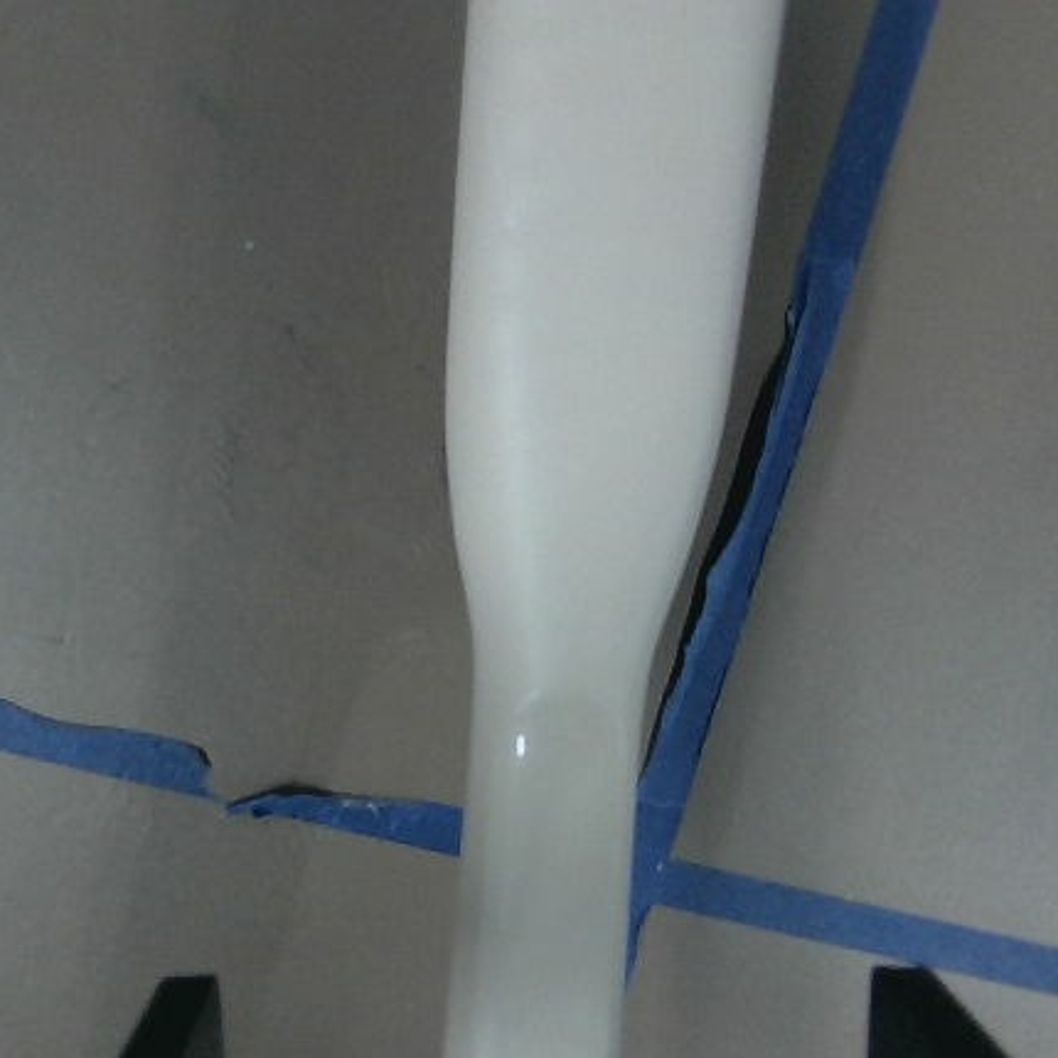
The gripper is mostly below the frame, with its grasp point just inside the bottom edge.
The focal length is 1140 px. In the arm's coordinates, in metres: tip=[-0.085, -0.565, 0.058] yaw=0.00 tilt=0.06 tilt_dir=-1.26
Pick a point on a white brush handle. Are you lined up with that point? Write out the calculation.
White brush handle: pixel (611, 493)
Spot straight below the gripper: (542, 1010)
Gap right in the image ≈ 0.010 m
Gap up in the image ≈ 0.072 m
Image right, in the arm's axes = (cos(yaw), sin(yaw)) = (cos(0.00), sin(0.00)) = (1.000, 0.000)
Image up, in the arm's axes = (-sin(yaw), cos(yaw)) = (0.000, 1.000)
Move = gap right × image right + gap up × image up = 0.010 × (1.000, 0.000) + 0.072 × (0.000, 1.000) = (0.010, 0.072) m
Target = tip + move = (-0.085, -0.565) + (0.010, 0.072) = (-0.075, -0.493) m
Length of the move = √(0.010² + 0.072²) = 0.073 m
Lined up (within 0.02 m)? 0.073 ≥ 0.02, so no
